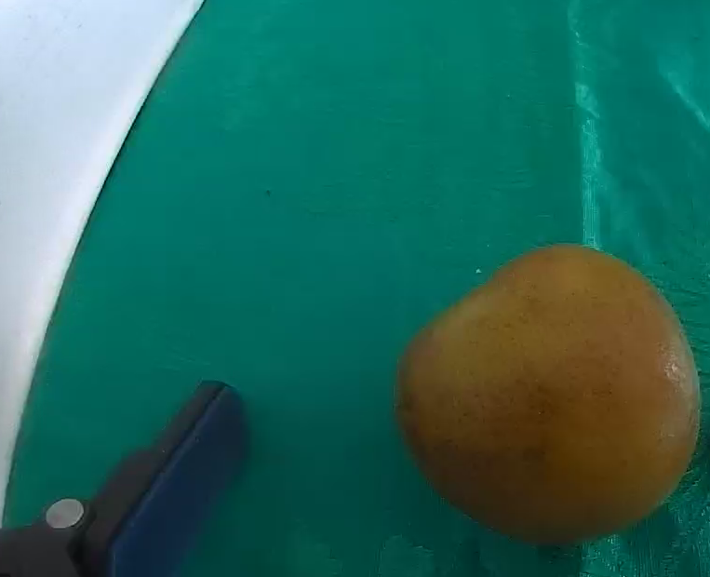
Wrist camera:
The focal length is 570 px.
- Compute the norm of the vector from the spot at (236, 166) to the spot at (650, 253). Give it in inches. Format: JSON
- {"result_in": 4.5}
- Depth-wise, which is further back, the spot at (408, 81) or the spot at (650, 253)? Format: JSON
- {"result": "spot at (408, 81)"}
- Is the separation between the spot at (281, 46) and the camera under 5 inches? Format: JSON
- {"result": false}
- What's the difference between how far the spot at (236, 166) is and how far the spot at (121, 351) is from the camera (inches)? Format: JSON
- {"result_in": 1.0}
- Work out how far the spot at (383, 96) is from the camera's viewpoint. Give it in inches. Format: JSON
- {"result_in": 6.5}
